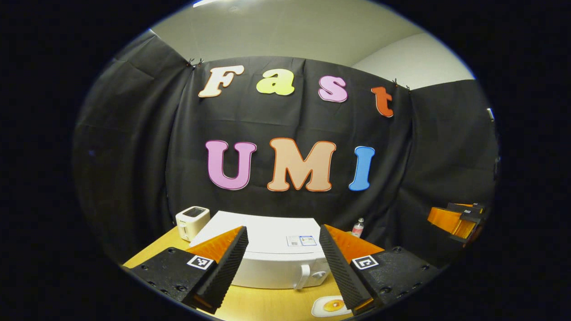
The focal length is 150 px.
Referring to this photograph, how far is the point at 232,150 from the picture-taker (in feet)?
2.095

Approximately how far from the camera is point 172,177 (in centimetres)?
61.5

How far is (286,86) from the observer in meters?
0.640

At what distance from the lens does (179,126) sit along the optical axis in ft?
2.022

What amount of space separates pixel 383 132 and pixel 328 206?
0.573 m

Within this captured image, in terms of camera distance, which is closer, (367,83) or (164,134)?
(164,134)

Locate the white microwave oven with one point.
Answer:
[271,257]

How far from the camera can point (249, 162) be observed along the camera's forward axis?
0.643 m

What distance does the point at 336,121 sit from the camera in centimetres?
66.4

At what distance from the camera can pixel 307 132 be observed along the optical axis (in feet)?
2.147

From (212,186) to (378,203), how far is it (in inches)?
36.41

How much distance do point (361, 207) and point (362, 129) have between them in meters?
0.486

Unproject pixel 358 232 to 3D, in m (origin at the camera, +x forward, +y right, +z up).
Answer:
(0.570, 0.362, -0.402)

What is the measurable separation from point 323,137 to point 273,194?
0.388 metres

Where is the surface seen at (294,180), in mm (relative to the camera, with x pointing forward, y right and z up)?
(653, 40, -104)

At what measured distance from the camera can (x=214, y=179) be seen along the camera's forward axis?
24.89 inches
